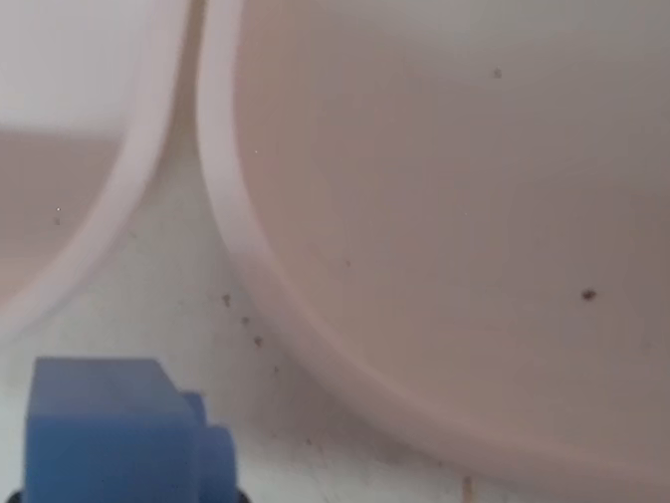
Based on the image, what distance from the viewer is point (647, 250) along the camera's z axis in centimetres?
17.6

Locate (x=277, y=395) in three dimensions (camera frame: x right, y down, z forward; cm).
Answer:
(-1.5, 3.1, 16.6)

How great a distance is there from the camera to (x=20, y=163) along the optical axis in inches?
6.02

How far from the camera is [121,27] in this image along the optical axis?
15.6 cm

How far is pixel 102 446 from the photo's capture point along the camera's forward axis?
0.07 m

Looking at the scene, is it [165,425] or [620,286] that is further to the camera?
[620,286]

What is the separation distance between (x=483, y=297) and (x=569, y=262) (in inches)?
0.78

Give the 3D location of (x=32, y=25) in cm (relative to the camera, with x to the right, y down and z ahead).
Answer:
(-7.5, -5.3, 15.3)

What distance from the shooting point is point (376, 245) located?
166 mm

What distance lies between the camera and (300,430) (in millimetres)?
167

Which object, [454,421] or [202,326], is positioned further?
[202,326]

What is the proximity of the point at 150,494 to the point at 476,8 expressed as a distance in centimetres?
13.5

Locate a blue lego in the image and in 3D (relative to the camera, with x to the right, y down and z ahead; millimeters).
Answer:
(104, 460), at (-25, 22, 73)

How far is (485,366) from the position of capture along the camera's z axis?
171mm

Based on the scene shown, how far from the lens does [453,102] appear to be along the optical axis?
0.557 ft

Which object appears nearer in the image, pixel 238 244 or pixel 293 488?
pixel 238 244

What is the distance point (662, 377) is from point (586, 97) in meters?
0.06

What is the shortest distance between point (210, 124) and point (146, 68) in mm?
13
